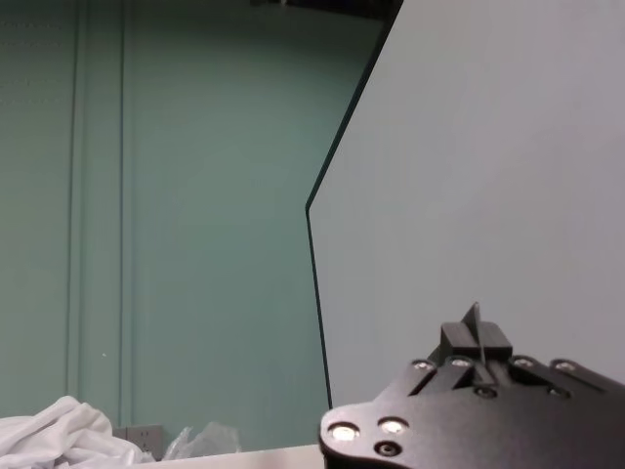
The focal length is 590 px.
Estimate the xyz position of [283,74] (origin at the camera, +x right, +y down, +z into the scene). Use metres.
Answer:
(-0.121, -0.541, 1.911)

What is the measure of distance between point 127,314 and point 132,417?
0.821 feet

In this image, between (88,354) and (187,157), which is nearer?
(88,354)

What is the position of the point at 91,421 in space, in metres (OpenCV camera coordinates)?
(-0.472, 0.367, 1.225)

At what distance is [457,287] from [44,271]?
127.2 centimetres

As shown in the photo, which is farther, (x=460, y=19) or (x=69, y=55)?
(x=69, y=55)

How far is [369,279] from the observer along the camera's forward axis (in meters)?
0.656

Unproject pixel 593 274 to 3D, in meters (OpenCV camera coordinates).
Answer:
(0.140, 0.016, 0.308)

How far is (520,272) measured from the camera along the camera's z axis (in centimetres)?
37.1

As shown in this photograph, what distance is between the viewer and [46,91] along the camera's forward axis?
5.314ft

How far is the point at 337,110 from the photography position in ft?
6.347

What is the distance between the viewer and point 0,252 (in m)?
1.438

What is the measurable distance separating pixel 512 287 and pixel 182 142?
1459mm

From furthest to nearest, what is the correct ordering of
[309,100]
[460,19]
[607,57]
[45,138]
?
[309,100] > [45,138] > [460,19] > [607,57]

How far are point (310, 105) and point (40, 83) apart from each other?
780mm

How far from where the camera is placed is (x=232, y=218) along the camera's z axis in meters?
1.675

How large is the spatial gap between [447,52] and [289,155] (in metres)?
1.371

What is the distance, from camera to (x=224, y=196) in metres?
1.689

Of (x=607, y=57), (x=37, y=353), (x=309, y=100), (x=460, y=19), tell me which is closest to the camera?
(x=607, y=57)

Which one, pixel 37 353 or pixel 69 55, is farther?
pixel 69 55

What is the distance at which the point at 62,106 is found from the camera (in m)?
1.620

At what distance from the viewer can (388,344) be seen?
604 millimetres

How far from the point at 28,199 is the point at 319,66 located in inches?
39.07
